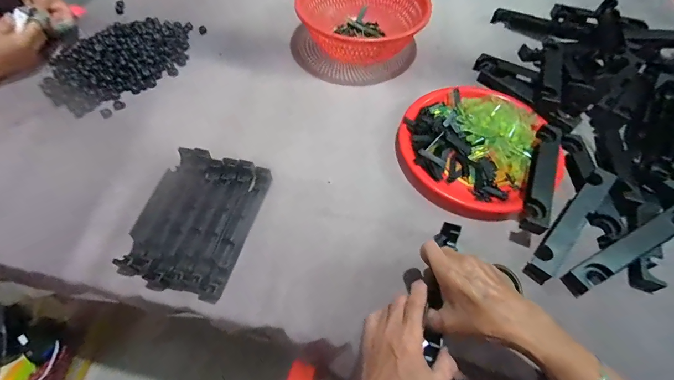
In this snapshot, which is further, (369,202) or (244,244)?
(369,202)

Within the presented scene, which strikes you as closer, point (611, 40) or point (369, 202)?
point (369, 202)

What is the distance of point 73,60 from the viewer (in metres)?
0.65

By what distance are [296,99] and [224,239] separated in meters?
0.34

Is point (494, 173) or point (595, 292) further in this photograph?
point (494, 173)

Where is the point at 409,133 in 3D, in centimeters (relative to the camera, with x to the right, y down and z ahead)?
(12.5, -9.6, 57.4)

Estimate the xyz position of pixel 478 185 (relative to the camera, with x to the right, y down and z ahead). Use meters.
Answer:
(0.227, -0.007, 0.539)

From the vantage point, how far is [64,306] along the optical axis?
2.674ft

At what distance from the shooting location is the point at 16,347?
767 millimetres

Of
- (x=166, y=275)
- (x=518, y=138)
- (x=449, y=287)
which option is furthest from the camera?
(x=518, y=138)

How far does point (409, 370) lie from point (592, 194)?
38.4cm

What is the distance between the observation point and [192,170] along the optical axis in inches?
20.59

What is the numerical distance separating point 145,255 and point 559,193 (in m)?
0.64

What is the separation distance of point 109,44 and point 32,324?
66.4 centimetres

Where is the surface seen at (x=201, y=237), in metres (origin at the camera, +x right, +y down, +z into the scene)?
(-0.188, 0.066, 0.465)

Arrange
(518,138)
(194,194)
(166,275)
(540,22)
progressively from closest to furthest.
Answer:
(166,275)
(194,194)
(518,138)
(540,22)

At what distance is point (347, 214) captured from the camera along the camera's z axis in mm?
535

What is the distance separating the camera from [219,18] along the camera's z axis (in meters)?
0.79

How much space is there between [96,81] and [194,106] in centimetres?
17.9

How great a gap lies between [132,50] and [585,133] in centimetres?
88.2

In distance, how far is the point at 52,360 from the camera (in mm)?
771

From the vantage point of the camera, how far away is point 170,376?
872 millimetres

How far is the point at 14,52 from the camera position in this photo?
0.62 metres
